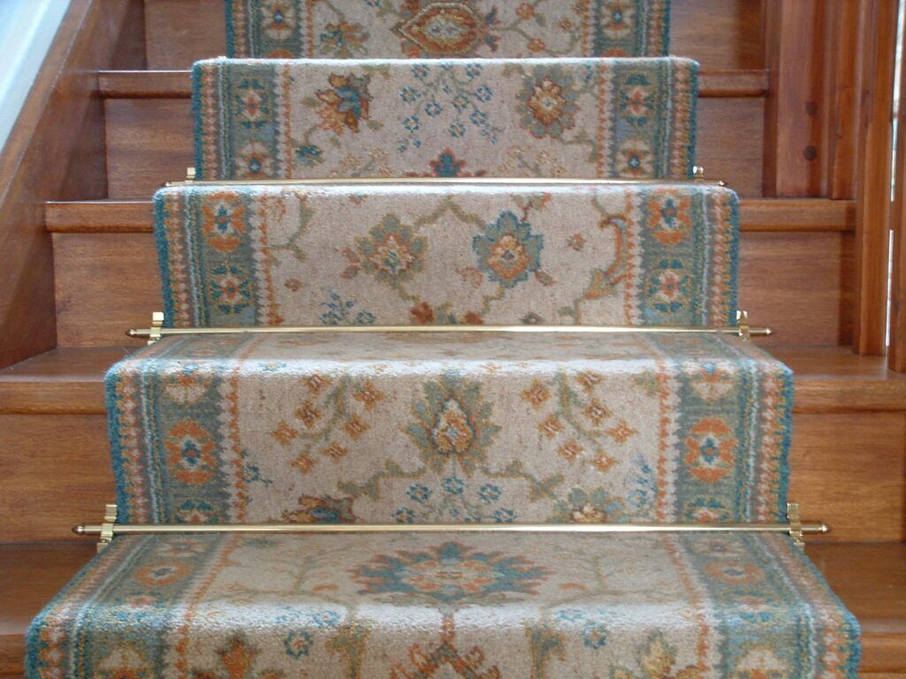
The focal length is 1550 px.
So is the polished brass rod @ [431, 528] further from the camera than 0.7 m, would you say? Format: JSON

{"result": true}

Range to the point at [19, 86] (m)? Roughly is fine. Format: JSON

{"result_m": 1.8}

Compute the norm of the vector from the point at [546, 576] to the patterned stair runner @ [449, 431]. I need it in m. Roughly is fine. Format: JSON

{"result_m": 0.2}

how much further back is the point at [292, 245] compared to the point at [546, 576]
I need it in m. Roughly is fine. Format: JSON

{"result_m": 0.3}

the depth at the patterned stair runner @ [449, 431] (m)? Roughly is fine. Format: JSON

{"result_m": 1.6}

Depth to the wooden stair step @ [751, 215], please. I need it in m. Roughly is fine. Format: JSON

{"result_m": 1.8}

Under 1.3 m from the camera, the point at [503, 118]? Format: JSON

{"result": false}

